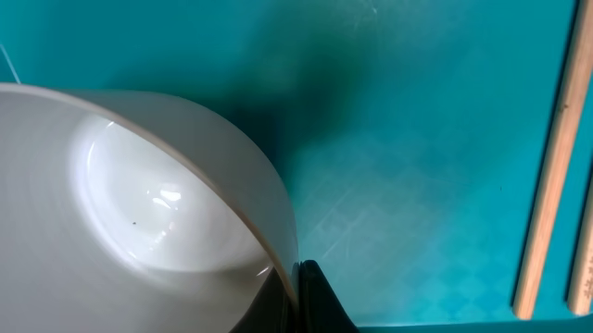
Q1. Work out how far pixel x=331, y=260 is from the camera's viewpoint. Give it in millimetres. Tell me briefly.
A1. It's roughly 153 millimetres from the lens.

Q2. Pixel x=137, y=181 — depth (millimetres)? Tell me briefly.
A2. Maybe 128 millimetres.

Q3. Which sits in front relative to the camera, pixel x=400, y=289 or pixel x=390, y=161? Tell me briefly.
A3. The closer one is pixel x=390, y=161.

